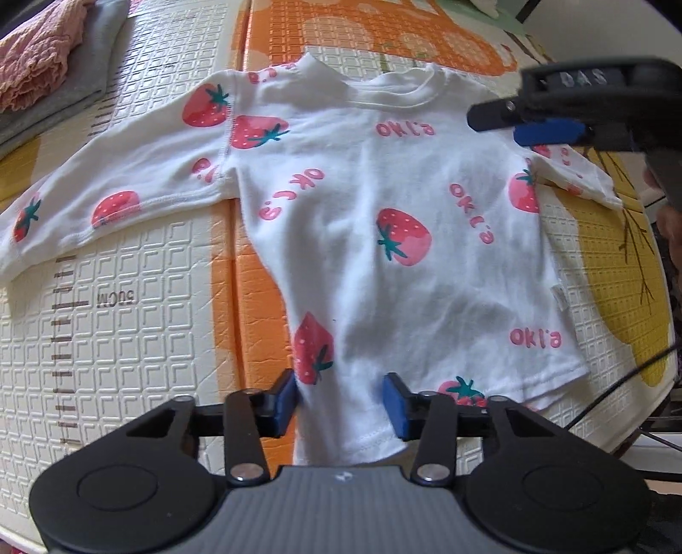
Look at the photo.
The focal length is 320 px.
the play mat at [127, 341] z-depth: 15.7 centimeters
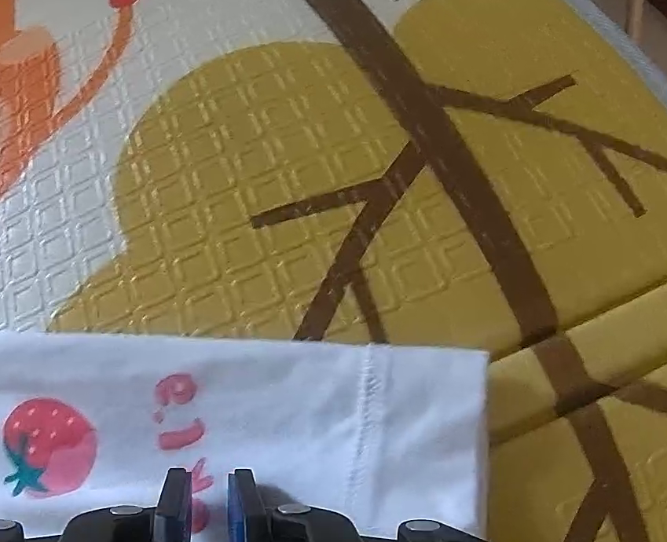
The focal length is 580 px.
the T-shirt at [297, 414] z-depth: 14.8 centimeters
